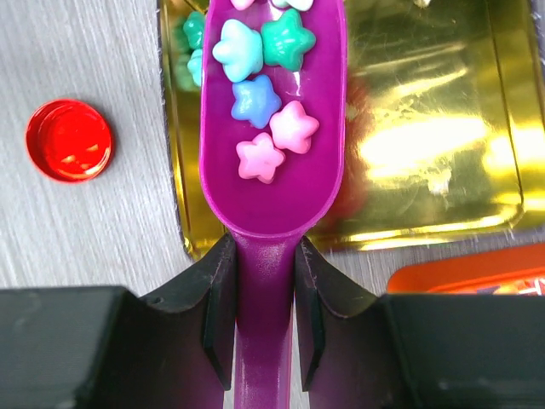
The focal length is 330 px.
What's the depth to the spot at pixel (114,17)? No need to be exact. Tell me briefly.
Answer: Somewhere near 26 cm.
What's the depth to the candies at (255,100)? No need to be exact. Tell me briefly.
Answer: Somewhere near 13 cm.
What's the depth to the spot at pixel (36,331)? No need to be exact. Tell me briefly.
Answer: Somewhere near 3 cm.
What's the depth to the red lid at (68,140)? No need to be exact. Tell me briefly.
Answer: Somewhere near 27 cm.
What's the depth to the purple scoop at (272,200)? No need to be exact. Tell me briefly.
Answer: Somewhere near 13 cm.
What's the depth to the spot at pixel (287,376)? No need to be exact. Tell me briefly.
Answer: Somewhere near 14 cm.
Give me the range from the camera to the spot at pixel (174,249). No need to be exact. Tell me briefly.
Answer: Looks like 29 cm.
